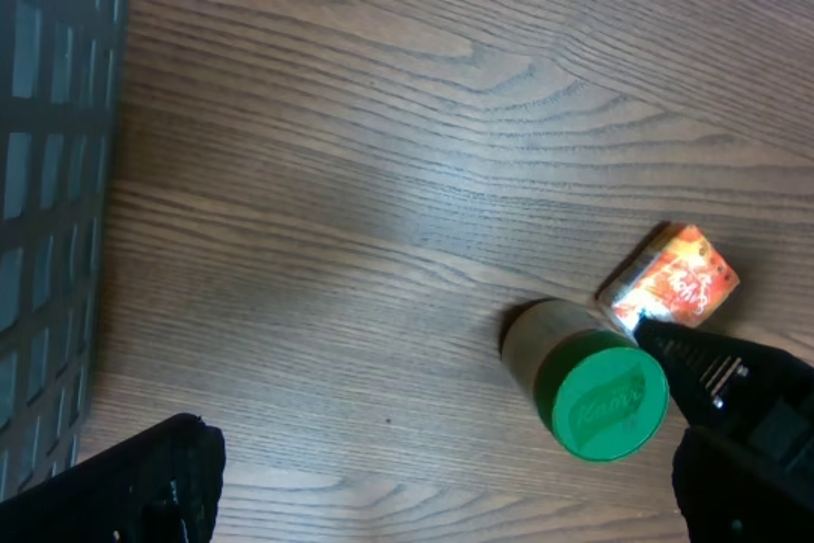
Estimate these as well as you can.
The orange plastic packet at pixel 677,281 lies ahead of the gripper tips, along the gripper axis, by 20.1 centimeters.
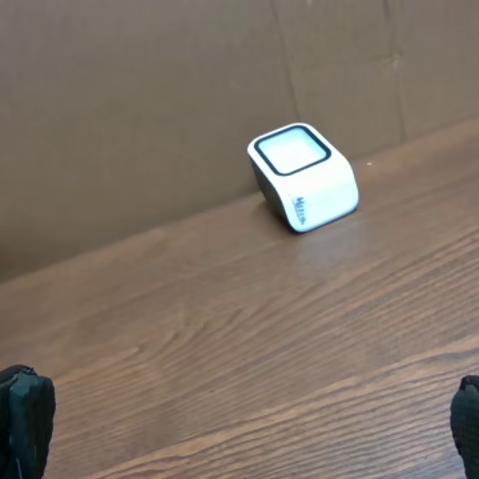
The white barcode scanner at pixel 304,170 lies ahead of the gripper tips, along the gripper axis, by 39.5 centimeters.
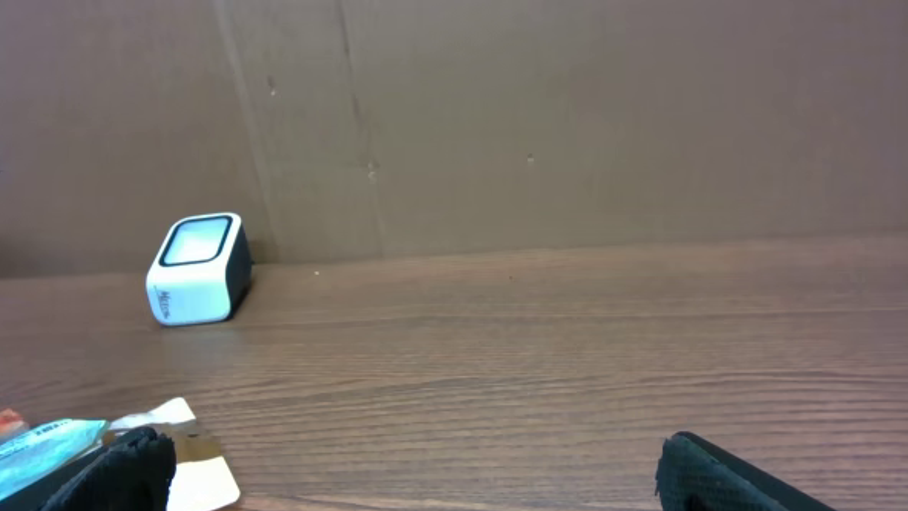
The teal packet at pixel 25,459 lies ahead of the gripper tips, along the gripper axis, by 16.0 centimeters.
